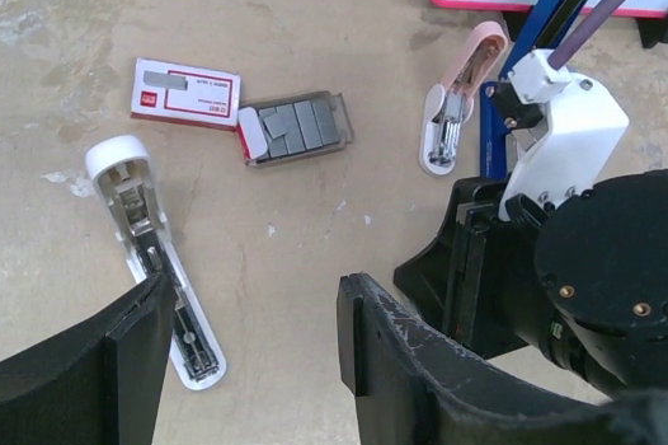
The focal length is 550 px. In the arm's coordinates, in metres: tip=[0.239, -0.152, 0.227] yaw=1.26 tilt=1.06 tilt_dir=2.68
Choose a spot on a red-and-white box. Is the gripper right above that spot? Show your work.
Red-and-white box: pixel (187, 95)
Spot straight below the gripper: (189, 298)
Error right in the image ≈ -0.009 m
Error up in the image ≈ 0.129 m
Image right, in the arm's axes = (cos(yaw), sin(yaw)) = (cos(1.26), sin(1.26)) = (0.306, 0.952)
Image up, in the arm's axes = (-sin(yaw), cos(yaw)) = (-0.952, 0.306)
Move = error right * image right + error up * image up = -0.009 * (0.306, 0.952) + 0.129 * (-0.952, 0.306) = (-0.126, 0.031) m
Target = tip + move = (0.239, -0.152) + (-0.126, 0.031) = (0.113, -0.121) m
Length of the move = sqrt((-0.126)^2 + 0.031^2) = 0.130 m
Lined up (within 0.02 m)? 0.130 >= 0.02, so no
